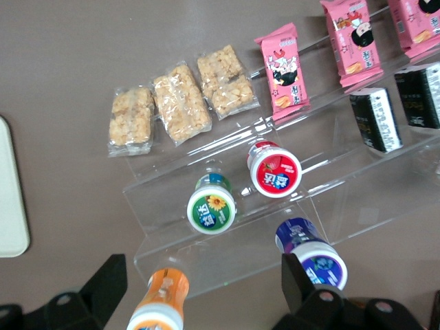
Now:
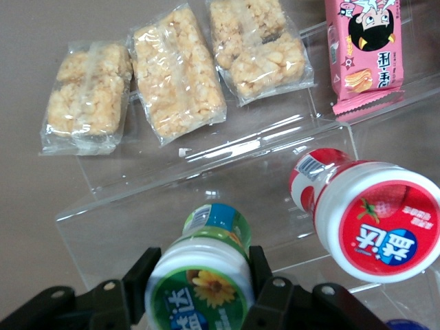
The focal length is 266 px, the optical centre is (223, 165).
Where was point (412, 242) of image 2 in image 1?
[287, 178]
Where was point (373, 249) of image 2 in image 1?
[271, 183]
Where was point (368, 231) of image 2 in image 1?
[268, 175]
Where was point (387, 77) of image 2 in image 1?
[297, 98]
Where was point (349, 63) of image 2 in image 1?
[276, 93]
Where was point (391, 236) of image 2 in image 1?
[278, 176]
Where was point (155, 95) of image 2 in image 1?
[169, 117]
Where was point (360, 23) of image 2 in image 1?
[279, 71]
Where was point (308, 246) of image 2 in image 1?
[271, 201]
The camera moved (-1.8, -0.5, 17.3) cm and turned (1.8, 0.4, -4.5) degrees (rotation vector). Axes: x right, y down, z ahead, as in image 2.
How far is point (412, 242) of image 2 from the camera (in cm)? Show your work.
Match in image 1: (287, 178)
Lens distortion: small
With the camera's turn undone = (287, 178) rotated by (-1.8, -0.4, 4.5) degrees = (284, 191)
Shift in x = 284 − 412 = -128 px
Pixels from centre = 284 − 223 = 61 px
Depth = (focal length × move right − pixels from centre × move ahead) ÷ shift = (266 × (-1.8) − 61 × 17.3) ÷ (-128) = (-478.8 − 1055.3) ÷ (-128) = -1534.1 ÷ (-128) = 12.0 cm
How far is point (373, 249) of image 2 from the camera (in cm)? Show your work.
Match in image 1: (271, 183)
Lens distortion: small
With the camera's turn undone = (271, 183) rotated by (-1.8, -0.4, 4.5) degrees = (267, 195)
Shift in x = 267 − 373 = -106 px
Pixels from centre = 267 − 223 = 44 px
Depth = (focal length × move right − pixels from centre × move ahead) ÷ shift = (266 × (-1.8) − 44 × 17.3) ÷ (-106) = (-478.8 − 761.2) ÷ (-106) = -1240 ÷ (-106) = 11.7 cm
